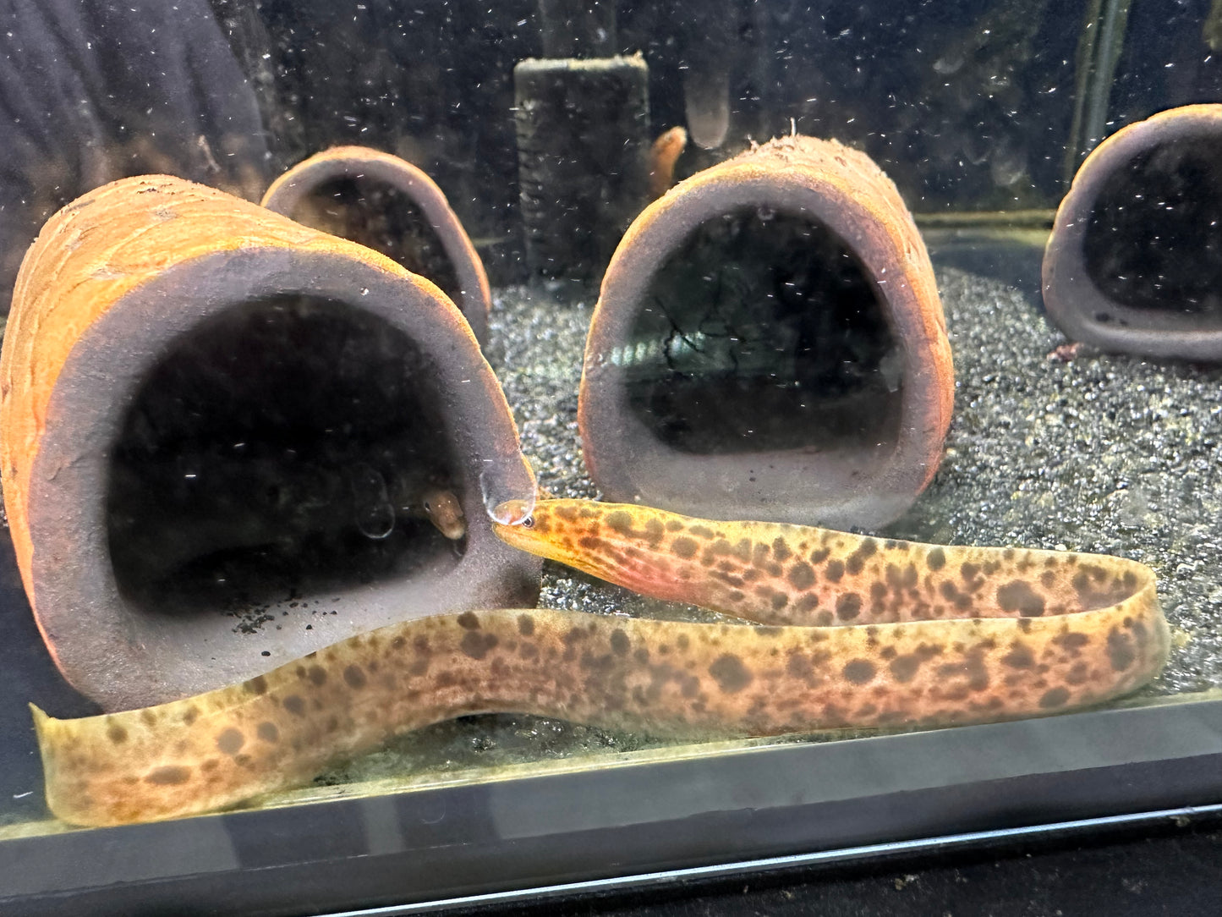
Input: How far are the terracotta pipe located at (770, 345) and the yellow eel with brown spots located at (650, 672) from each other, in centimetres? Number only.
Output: 15.7
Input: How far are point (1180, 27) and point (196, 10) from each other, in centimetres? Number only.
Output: 43.3
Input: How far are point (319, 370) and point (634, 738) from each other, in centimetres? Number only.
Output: 13.1
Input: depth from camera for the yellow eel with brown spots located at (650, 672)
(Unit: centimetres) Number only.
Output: 21.7
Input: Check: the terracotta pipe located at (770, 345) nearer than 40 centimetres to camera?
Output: Yes
